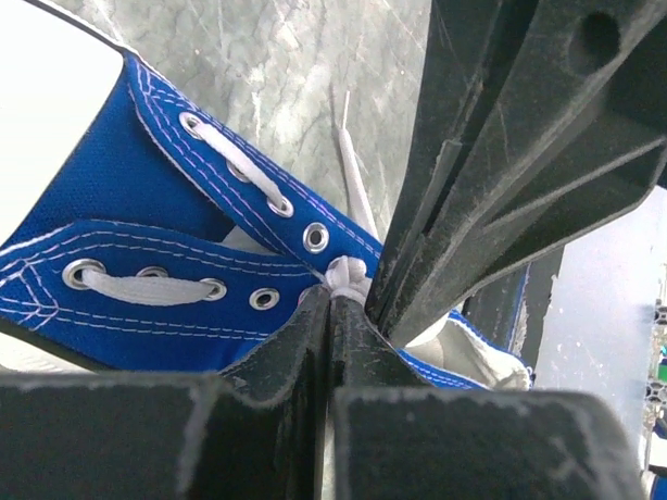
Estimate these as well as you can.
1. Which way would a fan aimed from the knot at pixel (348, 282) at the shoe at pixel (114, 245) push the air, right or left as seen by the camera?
Left
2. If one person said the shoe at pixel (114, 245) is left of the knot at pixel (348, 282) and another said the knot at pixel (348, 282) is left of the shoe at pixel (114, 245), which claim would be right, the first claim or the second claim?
The first claim
